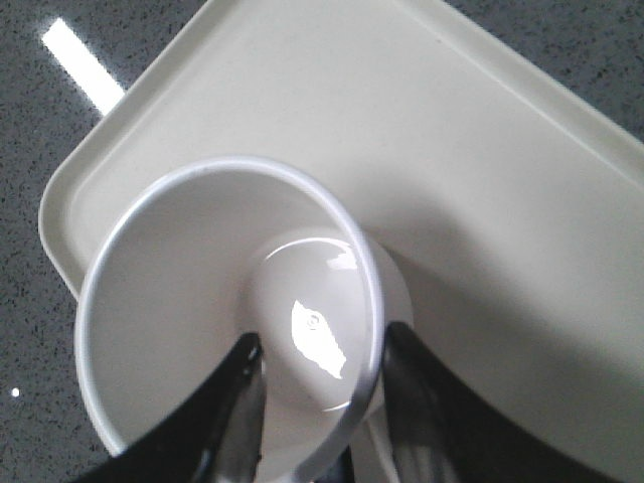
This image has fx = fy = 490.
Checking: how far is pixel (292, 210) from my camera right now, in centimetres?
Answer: around 17.1cm
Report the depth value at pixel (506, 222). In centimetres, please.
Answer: around 20.2cm
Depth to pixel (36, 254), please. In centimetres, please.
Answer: around 28.2cm
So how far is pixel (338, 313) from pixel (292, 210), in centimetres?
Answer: around 5.0cm
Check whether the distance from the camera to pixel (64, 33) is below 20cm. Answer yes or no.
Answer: no
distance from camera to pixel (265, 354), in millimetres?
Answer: around 198mm
